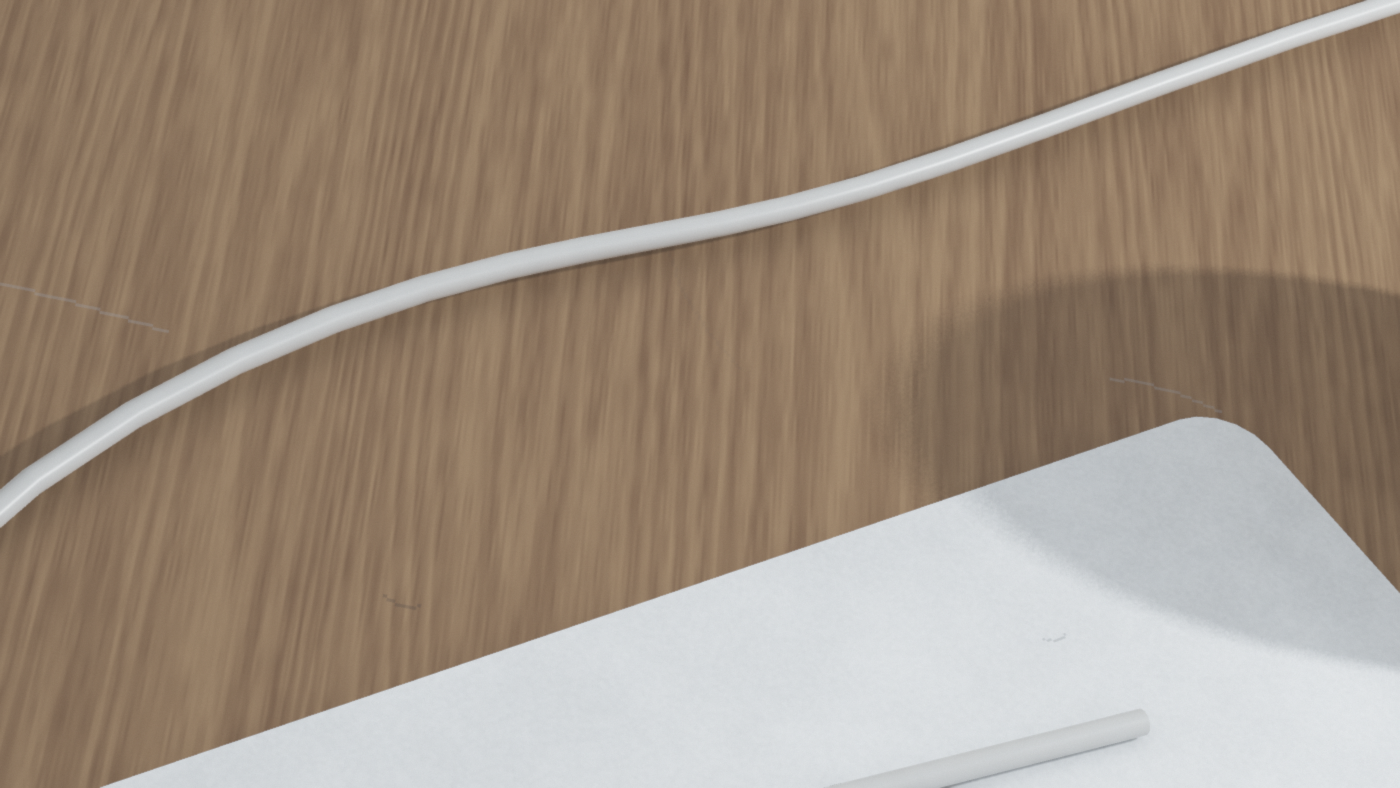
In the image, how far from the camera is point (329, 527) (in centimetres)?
43.2

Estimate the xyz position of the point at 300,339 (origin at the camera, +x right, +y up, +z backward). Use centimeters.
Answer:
(-4.9, 0.7, -44.6)

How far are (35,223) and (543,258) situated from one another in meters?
0.06

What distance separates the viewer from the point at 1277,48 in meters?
0.53

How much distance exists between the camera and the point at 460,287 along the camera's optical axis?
0.46m

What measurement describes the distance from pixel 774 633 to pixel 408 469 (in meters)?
0.05

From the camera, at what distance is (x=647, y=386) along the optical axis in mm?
461

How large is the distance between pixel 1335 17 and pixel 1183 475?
103 mm

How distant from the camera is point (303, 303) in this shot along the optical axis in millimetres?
458

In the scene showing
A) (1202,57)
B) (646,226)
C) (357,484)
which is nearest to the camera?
(357,484)

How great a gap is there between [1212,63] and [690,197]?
3.41 inches

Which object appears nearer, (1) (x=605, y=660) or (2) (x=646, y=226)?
(1) (x=605, y=660)

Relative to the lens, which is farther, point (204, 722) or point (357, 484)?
point (357, 484)

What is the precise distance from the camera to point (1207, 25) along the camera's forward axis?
54.2 centimetres

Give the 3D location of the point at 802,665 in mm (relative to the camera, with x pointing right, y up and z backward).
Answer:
(12, -32, -431)

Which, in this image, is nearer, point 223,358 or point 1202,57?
point 223,358

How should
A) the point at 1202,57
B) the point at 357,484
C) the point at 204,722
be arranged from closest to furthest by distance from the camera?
the point at 204,722 → the point at 357,484 → the point at 1202,57

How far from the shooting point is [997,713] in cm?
43.2

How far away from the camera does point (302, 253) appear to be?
1.523 feet

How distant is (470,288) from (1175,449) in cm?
9.3

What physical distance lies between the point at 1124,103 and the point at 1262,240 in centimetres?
2.8

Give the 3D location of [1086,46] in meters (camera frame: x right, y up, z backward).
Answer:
(0.056, 0.051, -0.532)

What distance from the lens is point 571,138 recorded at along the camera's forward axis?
0.49 m
